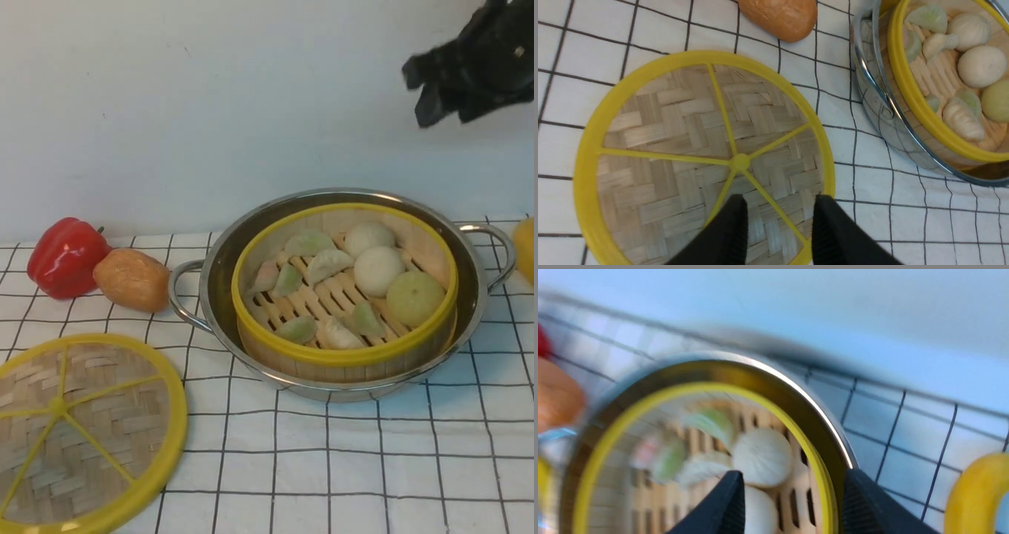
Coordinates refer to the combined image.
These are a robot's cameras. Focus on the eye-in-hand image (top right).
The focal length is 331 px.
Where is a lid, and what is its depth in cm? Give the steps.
Position in the image: (704, 146)
Edge pixels: (576, 157), (832, 157)
Size in the image = 832 - 576 = 256 px
True size ≈ 21.2 cm
Distance from the camera = focal length * true size / size in the image = 331 * 21.2 / 256 = 27.4 cm
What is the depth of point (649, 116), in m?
0.253
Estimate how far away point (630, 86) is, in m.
0.259
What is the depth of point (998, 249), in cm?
41.3
